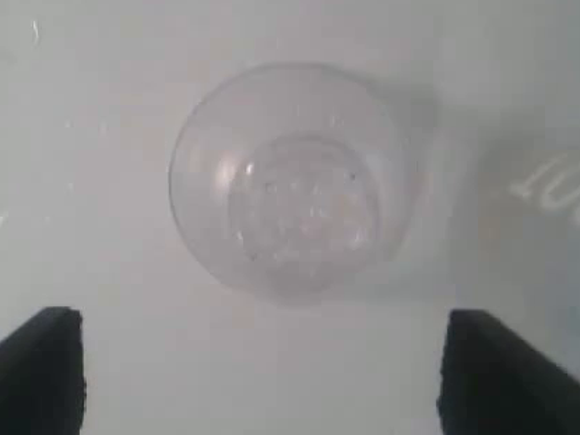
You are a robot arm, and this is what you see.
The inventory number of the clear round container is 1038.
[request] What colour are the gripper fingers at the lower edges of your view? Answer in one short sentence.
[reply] The gripper fingers are black.
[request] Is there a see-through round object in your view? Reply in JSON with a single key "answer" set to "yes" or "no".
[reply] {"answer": "yes"}
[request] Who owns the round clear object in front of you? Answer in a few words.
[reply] Can't tell from the photo.
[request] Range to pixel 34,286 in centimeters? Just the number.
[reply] 25.5
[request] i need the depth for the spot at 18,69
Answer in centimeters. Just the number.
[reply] 24.0
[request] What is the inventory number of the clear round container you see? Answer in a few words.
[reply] It is 1038.
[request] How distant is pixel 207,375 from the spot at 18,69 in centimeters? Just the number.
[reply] 13.4
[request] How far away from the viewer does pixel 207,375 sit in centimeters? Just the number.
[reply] 26.7
